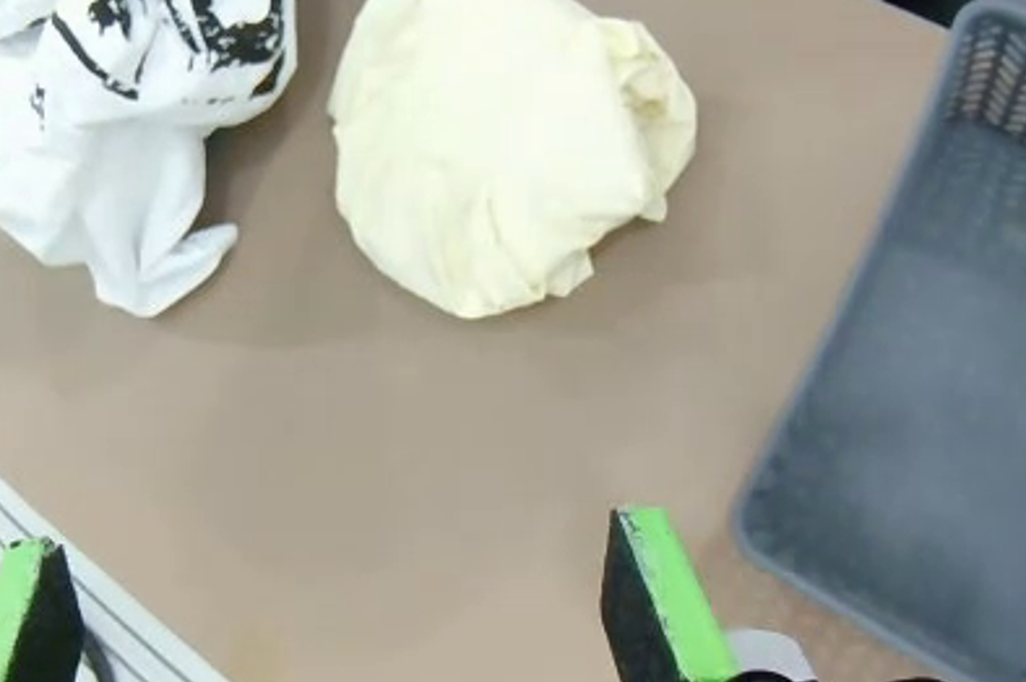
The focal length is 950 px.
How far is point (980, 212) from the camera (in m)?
0.48
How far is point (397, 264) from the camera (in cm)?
59.7
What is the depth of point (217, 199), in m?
0.69
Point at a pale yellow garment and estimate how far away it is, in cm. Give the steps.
Position in the image: (509, 123)
Edge pixels: (422, 295), (570, 0)
Apparent size = sqrt((570 - 422)^2 + (295 - 0)^2) = 330 px
Actual size ≈ 20.5 cm
Depth = focal length * actual size / apparent size = 950 * 20.5 / 330 = 59.0 cm
